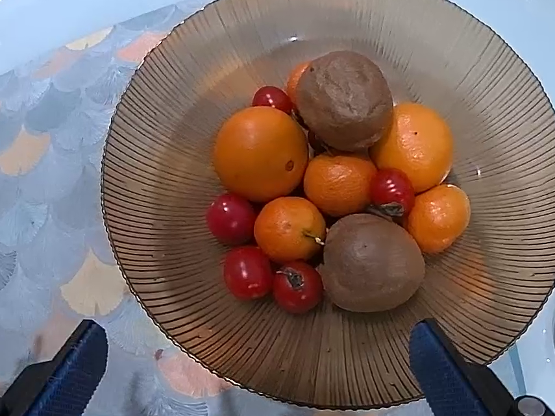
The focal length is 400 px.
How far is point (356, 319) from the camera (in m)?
0.225
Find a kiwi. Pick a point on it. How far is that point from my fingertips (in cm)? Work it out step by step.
Where the fingertips would meet: at (257, 328), depth ≈ 12.9 cm
Kiwi: at (374, 267), depth ≈ 18.9 cm
Ahead = object depth - fingertip depth = 18.9 - 12.9 = 6.0 cm
Right of the fingertips ≈ 5.7 cm
Down from the fingertips ≈ -1.3 cm
Total distance = √(ahead² + right² + down²) = √(6.0² + 5.7² + (-1.3)²) = 8.4 cm
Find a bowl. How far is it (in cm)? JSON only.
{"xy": [330, 357], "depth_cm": 20.1}
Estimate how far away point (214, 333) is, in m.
0.199
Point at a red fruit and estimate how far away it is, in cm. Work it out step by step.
Location: (229, 217)
Opposite edges: (225, 244), (235, 194)
Size in the image = √((235 - 225)² + (244 - 194)²) = 51 px
True size ≈ 3.0 cm
Distance = focal length × true size / size in the image = 400 × 3.0 / 51 = 23.5 cm
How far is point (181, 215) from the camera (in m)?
0.247
